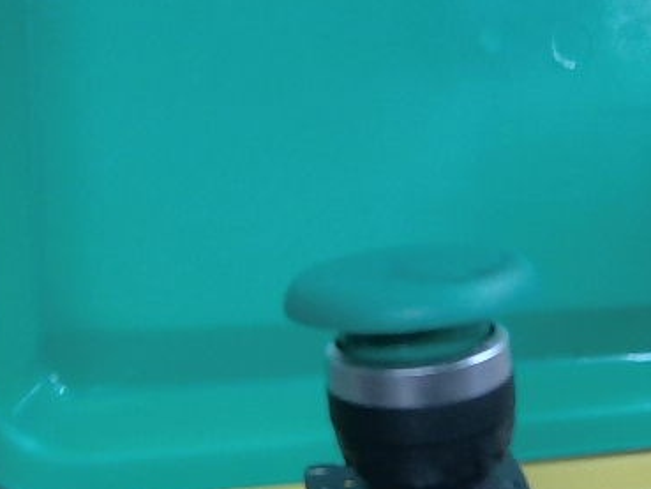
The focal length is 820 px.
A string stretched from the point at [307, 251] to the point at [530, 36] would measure 4 in.
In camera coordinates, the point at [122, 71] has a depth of 10 in.
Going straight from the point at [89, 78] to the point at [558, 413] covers 7 in.
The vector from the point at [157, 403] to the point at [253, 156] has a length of 3 in.
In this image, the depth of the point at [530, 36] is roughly 11 in.
